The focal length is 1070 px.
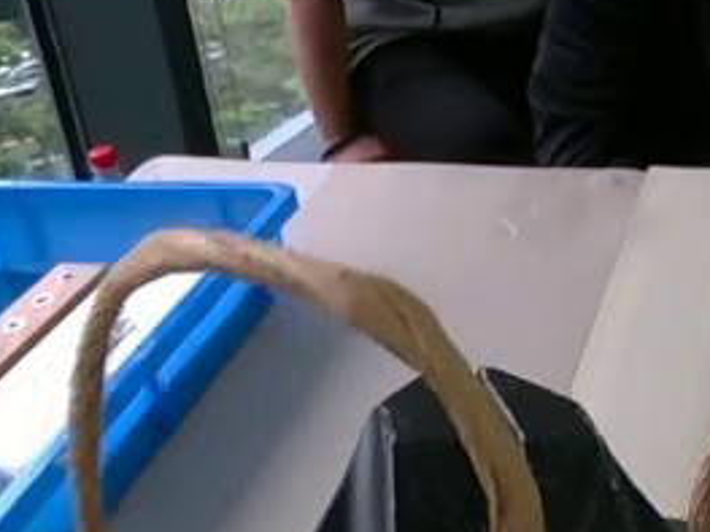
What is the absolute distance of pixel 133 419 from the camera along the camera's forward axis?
0.461 meters

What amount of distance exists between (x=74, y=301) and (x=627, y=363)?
28.0 centimetres

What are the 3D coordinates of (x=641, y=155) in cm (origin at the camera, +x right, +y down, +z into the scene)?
(24.4, -9.3, 91.7)

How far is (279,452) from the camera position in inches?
18.57

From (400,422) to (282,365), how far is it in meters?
0.462

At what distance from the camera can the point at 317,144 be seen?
54.28 inches

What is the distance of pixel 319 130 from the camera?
133.4 cm

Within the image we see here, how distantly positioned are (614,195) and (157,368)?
1.092 ft

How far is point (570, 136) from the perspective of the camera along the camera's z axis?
919 mm

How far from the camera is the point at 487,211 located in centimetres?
66.5

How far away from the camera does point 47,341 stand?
527mm

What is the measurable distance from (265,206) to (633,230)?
0.213m

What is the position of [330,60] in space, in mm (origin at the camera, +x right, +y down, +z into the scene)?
(-28, -239, 1283)

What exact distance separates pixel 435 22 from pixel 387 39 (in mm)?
61

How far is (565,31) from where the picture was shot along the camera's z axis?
0.913 m

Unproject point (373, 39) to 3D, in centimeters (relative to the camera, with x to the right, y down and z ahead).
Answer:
(2.3, -27.0, 131.0)

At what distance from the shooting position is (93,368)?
0.125m
